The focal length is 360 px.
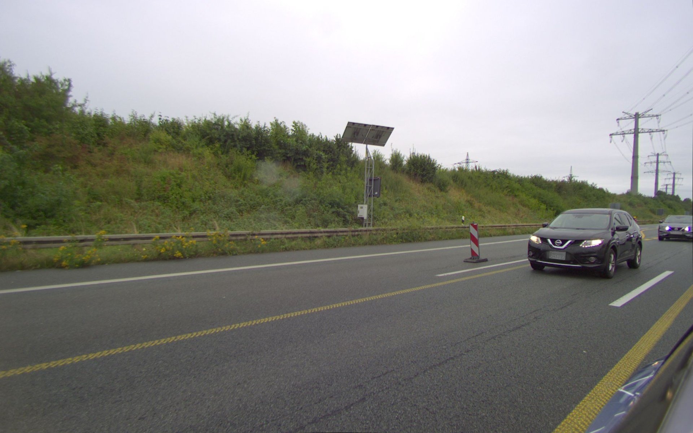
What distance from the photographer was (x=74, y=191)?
14.1 meters

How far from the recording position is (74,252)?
30.7 feet

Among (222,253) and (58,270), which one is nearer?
(58,270)

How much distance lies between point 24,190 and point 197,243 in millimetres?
6804

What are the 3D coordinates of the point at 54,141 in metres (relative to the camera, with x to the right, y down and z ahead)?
(-12.15, -2.89, 15.15)

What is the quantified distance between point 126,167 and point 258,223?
8000 mm

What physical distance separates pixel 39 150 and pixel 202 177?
266 inches

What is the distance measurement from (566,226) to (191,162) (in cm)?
1811

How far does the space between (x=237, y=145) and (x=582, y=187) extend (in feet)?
235

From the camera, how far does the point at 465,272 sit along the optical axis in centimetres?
886

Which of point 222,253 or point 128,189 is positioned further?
point 128,189

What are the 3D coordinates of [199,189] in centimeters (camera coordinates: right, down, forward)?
(-700, -106, 1755)

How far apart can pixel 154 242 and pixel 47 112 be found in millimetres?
10012

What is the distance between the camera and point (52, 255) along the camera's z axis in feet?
30.6

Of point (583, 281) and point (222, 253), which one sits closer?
point (583, 281)

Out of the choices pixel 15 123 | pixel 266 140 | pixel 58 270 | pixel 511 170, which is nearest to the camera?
pixel 58 270

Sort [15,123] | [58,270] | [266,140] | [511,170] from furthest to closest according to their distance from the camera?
[511,170] → [266,140] → [15,123] → [58,270]

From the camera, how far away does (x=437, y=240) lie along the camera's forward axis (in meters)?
19.4

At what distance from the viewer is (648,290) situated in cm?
700

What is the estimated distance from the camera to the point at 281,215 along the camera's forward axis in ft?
59.9

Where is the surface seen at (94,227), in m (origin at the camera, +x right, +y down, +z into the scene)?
(-9.00, 0.53, 13.04)

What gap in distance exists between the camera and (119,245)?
11096mm

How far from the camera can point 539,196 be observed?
156 feet
